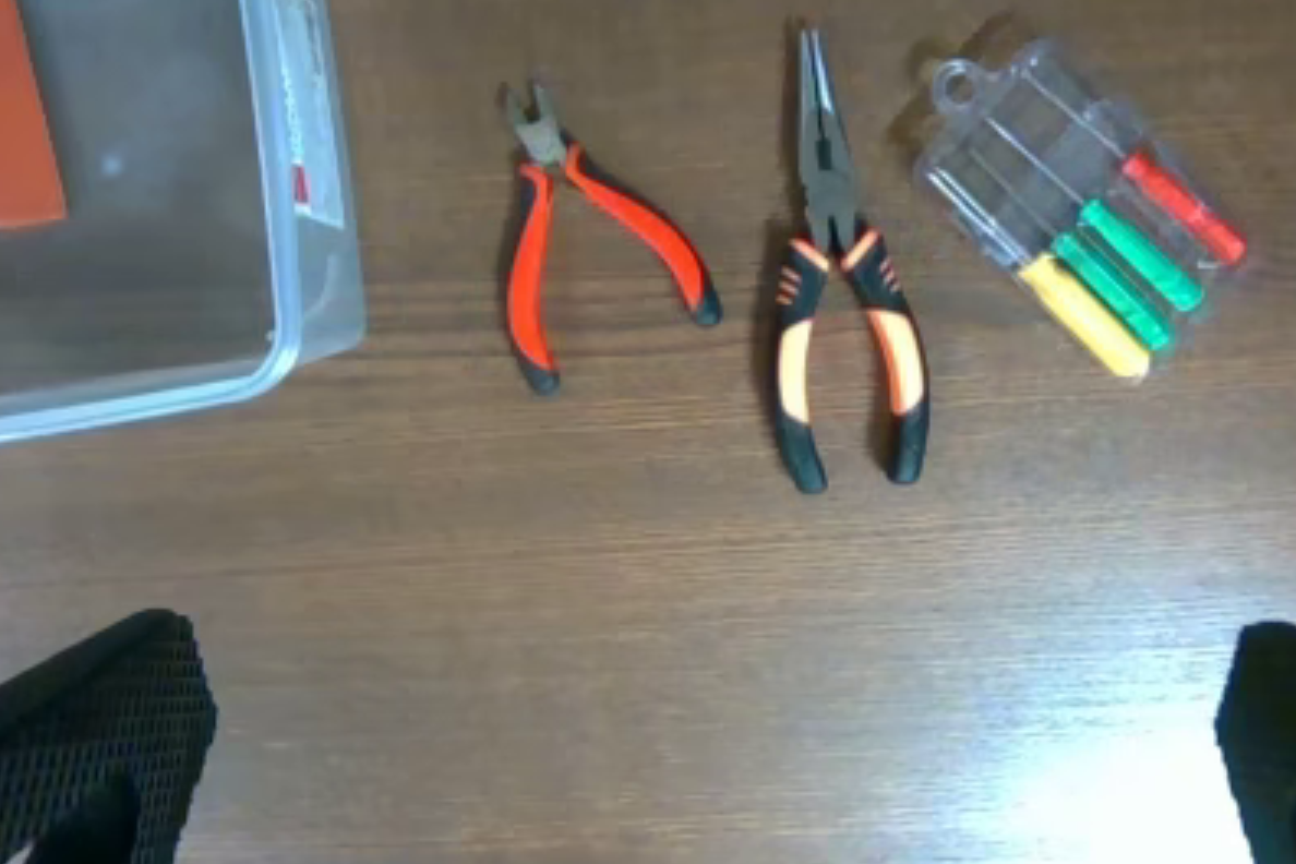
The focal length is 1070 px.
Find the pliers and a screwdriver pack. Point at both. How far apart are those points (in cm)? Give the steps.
Pliers: at (551, 148), depth: about 39.0 cm
Screwdriver pack: at (1068, 191), depth: about 39.2 cm
Gap in the image plane: about 19.1 cm
Depth gap = 39.2 - 39.0 = 0.2 cm
Total distance = sqrt(gap in the image plane^2 + depth gap^2) = sqrt(19.1^2 + 0.2^2) = 19.1 cm
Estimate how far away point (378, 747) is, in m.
0.391
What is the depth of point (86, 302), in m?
0.395
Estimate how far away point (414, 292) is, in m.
0.396
